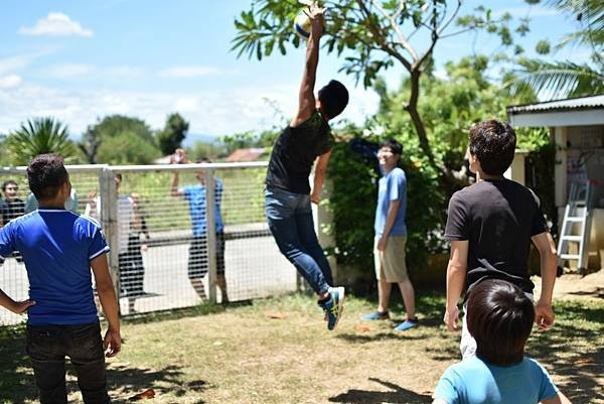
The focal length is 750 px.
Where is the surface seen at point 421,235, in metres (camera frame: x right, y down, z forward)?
(1.57, 0.44, 9.84)

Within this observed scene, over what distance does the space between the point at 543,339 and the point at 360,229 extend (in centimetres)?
296

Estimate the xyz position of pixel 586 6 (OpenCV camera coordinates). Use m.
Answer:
(3.72, -2.55, 9.80)

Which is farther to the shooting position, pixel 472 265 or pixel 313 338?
pixel 313 338

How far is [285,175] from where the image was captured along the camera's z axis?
5.82 metres

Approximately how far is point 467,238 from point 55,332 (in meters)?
2.24

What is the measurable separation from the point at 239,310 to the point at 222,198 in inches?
56.6

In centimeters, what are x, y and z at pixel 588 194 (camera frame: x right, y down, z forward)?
(417, -10, 1092)

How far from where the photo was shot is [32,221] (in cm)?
403

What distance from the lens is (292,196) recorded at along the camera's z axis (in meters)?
5.83

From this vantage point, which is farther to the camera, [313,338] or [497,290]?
[313,338]

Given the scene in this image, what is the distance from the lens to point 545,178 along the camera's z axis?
11.6 metres

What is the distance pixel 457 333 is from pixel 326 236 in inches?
103

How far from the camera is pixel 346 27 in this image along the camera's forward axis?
950 cm

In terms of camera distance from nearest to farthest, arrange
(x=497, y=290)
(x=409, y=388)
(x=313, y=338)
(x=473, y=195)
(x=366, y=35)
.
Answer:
(x=497, y=290), (x=473, y=195), (x=409, y=388), (x=313, y=338), (x=366, y=35)

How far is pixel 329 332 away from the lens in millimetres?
7969

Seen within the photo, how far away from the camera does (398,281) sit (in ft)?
26.9

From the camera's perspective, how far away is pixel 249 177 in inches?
390

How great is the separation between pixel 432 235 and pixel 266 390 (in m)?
4.96

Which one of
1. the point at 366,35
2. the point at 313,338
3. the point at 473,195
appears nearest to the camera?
the point at 473,195

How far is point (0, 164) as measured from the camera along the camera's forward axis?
71.9 ft

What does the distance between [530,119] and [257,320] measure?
5577 mm
